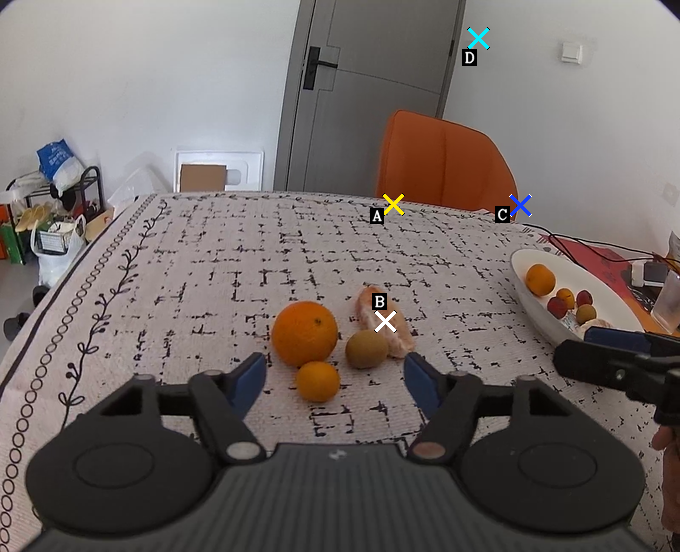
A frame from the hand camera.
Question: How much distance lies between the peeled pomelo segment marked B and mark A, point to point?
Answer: The distance of the peeled pomelo segment marked B from mark A is about 31.6 cm.

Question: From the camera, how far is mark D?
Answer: Mark D lies at roughly 115.2 cm from the camera.

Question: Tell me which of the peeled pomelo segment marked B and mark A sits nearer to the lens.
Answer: Between mark A and the peeled pomelo segment marked B, the nearer to the camera turns out to be the peeled pomelo segment marked B.

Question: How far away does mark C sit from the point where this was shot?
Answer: The picture puts mark C at a depth of 110.3 cm.

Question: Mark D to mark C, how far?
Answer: A string stretched from mark D to mark C would measure 96.7 cm.

